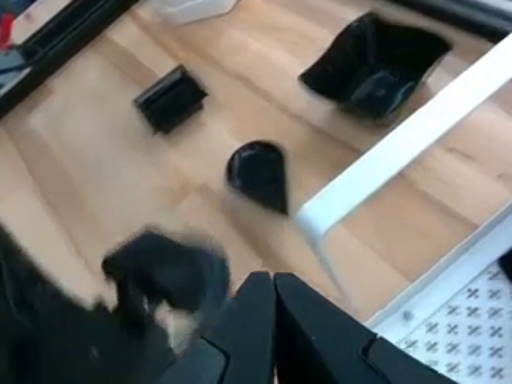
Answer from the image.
[INFO] the teardrop distance from lens: 39.9 centimeters.
[INFO] the square plate width: 7.8 centimeters.
[INFO] the square plate compared to the white tray, nearer: The white tray.
